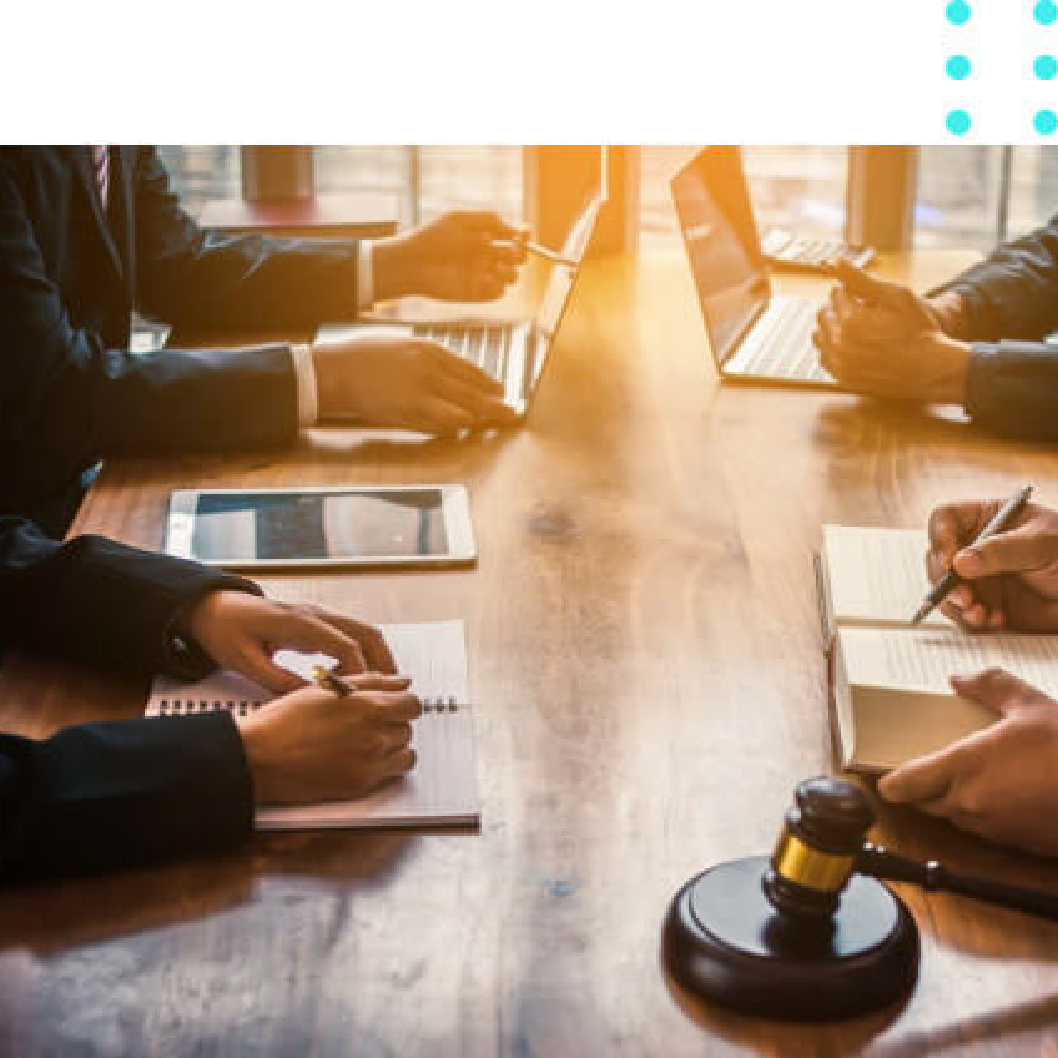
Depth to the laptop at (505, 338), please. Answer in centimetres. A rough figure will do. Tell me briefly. From where the picture was taken, the laptop at (505, 338) is about 226 cm away.
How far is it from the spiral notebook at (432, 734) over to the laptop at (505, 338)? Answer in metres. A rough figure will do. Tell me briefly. Straight-line distance, the spiral notebook at (432, 734) to the laptop at (505, 338): 0.88 m.
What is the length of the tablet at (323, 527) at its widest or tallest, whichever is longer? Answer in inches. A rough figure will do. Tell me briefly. The physical length of the tablet at (323, 527) comes to roughly 8 in.
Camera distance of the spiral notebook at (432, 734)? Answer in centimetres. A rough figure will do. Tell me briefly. The spiral notebook at (432, 734) appears at a camera distance of 143 cm.
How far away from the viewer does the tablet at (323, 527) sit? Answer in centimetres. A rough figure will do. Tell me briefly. The range from the camera to the tablet at (323, 527) is 172 cm.
